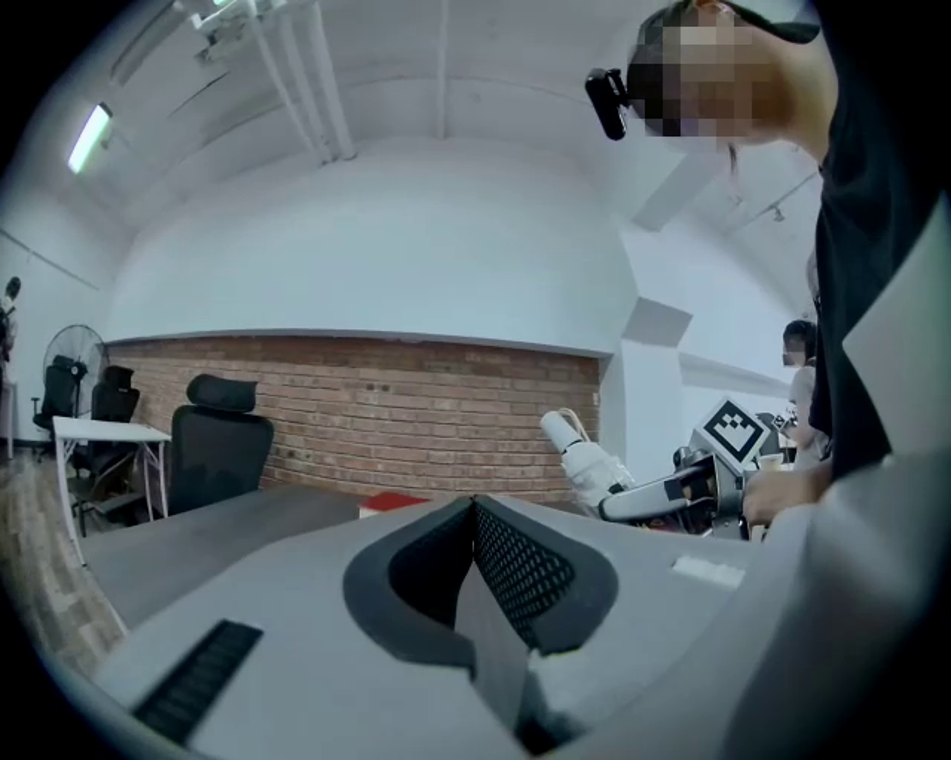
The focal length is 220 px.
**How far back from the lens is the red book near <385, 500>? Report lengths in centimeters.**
approximately 66 cm

